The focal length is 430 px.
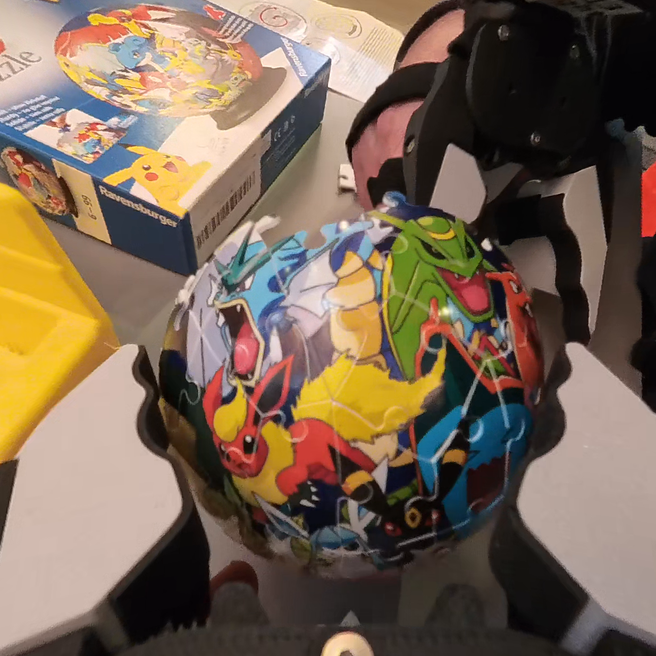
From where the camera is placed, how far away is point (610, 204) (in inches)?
8.50

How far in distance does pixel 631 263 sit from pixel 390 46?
0.315m

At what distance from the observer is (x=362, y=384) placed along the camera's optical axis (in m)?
0.093

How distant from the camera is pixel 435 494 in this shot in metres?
0.095

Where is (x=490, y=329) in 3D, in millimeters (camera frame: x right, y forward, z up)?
(40, 102, -1)

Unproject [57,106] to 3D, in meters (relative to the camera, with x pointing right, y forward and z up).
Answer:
(-0.142, 0.249, 0.115)

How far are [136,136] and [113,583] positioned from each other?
0.797 feet

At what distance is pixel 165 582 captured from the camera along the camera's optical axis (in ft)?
0.213

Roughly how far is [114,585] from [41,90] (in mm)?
281

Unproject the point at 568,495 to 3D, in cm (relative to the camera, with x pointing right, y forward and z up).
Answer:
(4.1, 6.8, -2.9)

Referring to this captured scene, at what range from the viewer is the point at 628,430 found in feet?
0.266

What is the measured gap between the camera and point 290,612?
0.169 meters

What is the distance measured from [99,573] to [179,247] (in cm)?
20.0

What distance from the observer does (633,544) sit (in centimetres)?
6.0

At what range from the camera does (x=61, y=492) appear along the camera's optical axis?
74 mm

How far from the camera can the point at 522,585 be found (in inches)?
2.47
